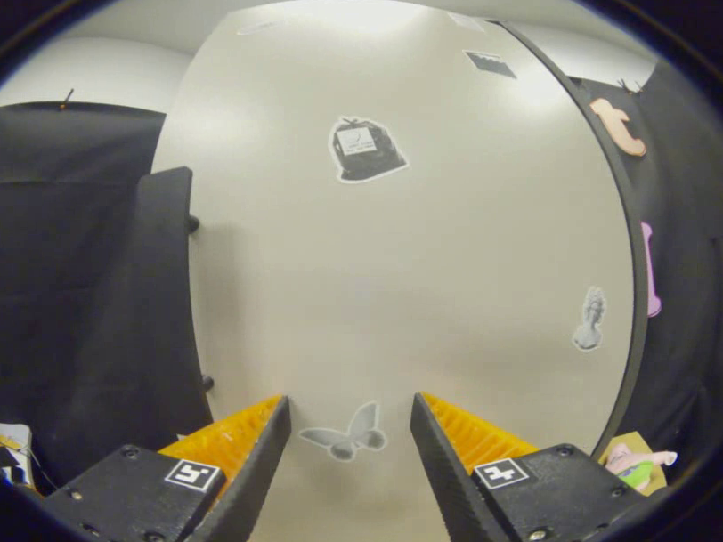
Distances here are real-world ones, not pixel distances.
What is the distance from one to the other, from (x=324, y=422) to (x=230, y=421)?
3.26 inches

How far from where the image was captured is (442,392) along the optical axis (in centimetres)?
17.4

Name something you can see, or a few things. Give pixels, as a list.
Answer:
- handle (163,310)

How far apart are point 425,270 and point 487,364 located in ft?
0.289

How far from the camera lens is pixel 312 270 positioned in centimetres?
18.0

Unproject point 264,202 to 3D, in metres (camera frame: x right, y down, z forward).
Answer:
(-0.066, -0.055, 0.184)

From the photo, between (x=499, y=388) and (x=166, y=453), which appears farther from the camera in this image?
(x=499, y=388)

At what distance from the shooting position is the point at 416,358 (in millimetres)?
176

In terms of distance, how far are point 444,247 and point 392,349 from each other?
8.3 centimetres

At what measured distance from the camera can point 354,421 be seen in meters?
0.169

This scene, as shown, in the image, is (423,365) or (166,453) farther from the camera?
(423,365)

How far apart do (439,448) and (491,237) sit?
6.10 inches

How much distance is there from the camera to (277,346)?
6.86 inches

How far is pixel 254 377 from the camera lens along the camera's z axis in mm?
172

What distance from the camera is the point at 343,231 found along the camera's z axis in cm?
18.3

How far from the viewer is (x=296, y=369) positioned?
0.173 meters

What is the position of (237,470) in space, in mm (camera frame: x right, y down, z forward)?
(-42, 78, 68)
